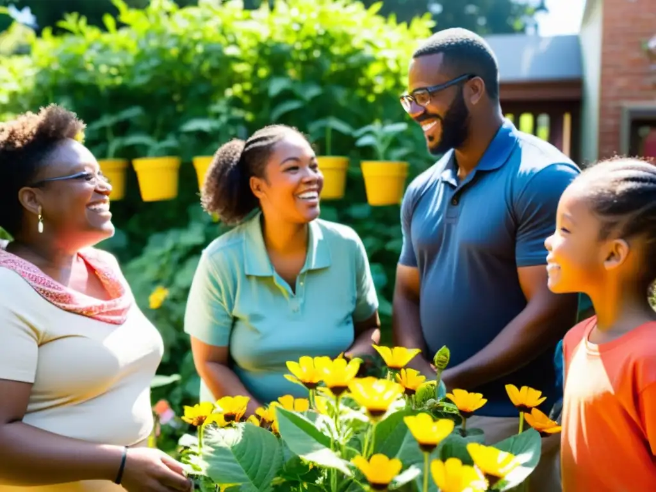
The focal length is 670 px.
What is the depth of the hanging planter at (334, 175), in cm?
351.6
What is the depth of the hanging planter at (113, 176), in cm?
384.2
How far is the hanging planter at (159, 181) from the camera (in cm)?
374.4
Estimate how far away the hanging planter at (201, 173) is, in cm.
362.5
